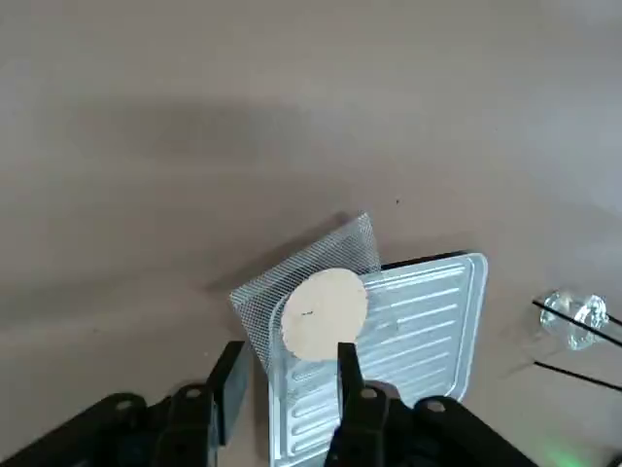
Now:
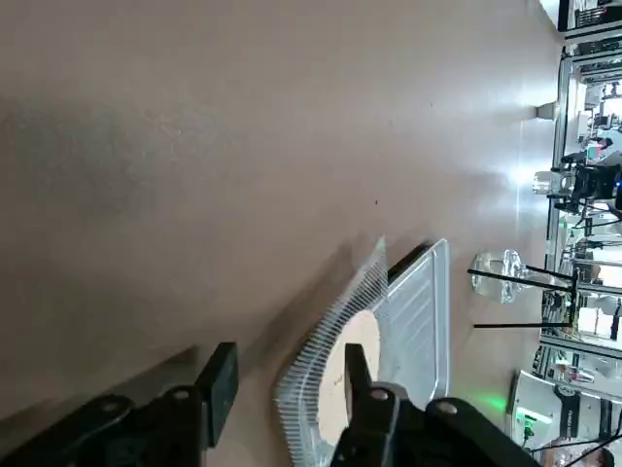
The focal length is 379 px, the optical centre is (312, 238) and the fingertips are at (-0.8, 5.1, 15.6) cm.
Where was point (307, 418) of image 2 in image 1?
[270, 325]
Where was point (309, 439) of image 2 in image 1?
[273, 342]
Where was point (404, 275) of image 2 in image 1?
[417, 268]
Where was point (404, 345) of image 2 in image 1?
[409, 332]
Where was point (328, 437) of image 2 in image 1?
[294, 350]
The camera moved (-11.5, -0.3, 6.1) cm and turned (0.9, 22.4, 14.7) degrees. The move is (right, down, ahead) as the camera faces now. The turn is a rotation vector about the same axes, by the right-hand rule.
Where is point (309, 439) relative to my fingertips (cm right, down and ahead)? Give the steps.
Same point in image 1: (273, 342)
Lens distortion: small
Without the rotation = (273, 342) rotated by (-0.9, -22.4, -14.7) degrees = (143, 388)
Disparity in x = 143 - 309 = -166 px
Pixels from centre = 143 - 312 = -169 px
Depth = (focal length × move right - pixels from centre × move ahead) / disparity = (379 × (-11.5) - (-169) × 6.1) / (-166) = (-4358.5 - (-1030.9)) / (-166) = -3327.6 / (-166) = 20.0 cm
Right of the camera = (x - centre x) × depth / focal length = (309 - 312) × 20.0 / 379 = -0.2 cm
Down from the camera = (y - centre y) × depth / focal length = (439 - 238) × 20.0 / 379 = 10.6 cm
Offset = (right, down, depth) - fingertips = (-0.2, 10.6, 20.0) - (-0.8, 5.1, 15.6) = (0.6, 5.5, 4.4) cm
Between the fingers? no
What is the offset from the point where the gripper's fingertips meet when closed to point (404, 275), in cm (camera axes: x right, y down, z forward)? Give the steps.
Same point in image 1: (417, 268)
Lens distortion: small
Without the rotation = (417, 268) rotated by (-0.9, -22.4, -14.7) degrees = (272, 265)
Disparity in x = 272 - 404 = -132 px
Pixels from centre = 272 - 312 = -40 px
Depth = (focal length × move right - pixels from centre × move ahead) / disparity = (379 × (-11.5) - (-40) × 6.1) / (-132) = (-4358.5 - (-244)) / (-132) = -4114.5 / (-132) = 31.2 cm
Right of the camera = (x - centre x) × depth / focal length = (404 - 312) × 31.2 / 379 = 7.6 cm
Down from the camera = (y - centre y) × depth / focal length = (275 - 238) × 31.2 / 379 = 3.0 cm
Offset = (right, down, depth) - fingertips = (7.6, 3.0, 31.2) - (-0.8, 5.1, 15.6) = (8.4, -2.1, 15.6) cm
Between the fingers? no
